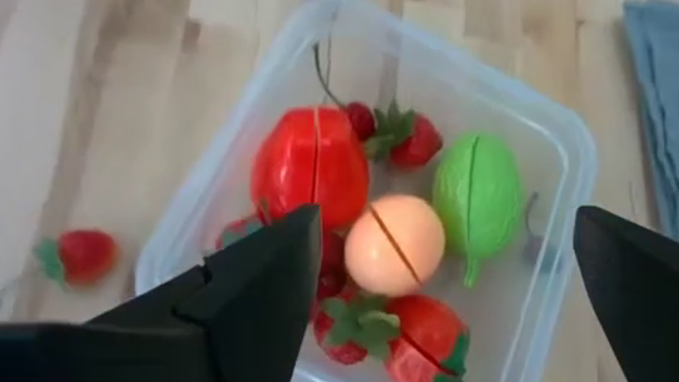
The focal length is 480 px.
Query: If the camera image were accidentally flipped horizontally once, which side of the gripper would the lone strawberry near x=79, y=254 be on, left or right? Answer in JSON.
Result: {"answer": "right"}
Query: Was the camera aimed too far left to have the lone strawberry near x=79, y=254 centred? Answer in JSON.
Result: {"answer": "no"}
